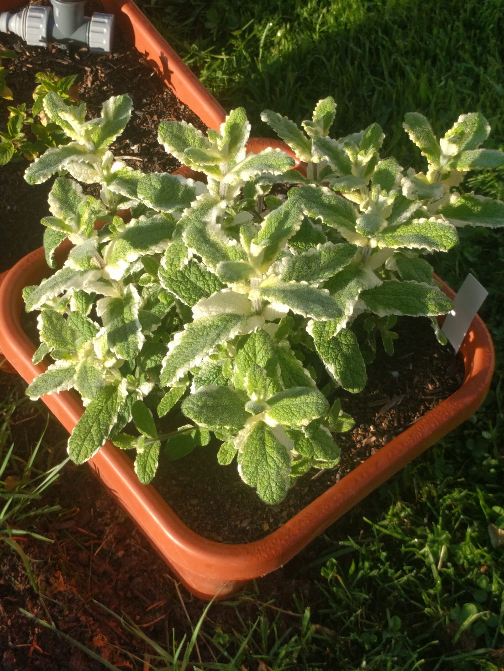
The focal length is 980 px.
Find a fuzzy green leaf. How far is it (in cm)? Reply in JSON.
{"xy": [406, 299], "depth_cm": 51.5}
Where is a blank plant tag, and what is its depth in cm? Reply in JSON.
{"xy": [463, 310], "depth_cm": 60.1}
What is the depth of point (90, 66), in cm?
76.4
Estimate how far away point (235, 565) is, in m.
0.539
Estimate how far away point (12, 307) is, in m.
0.622
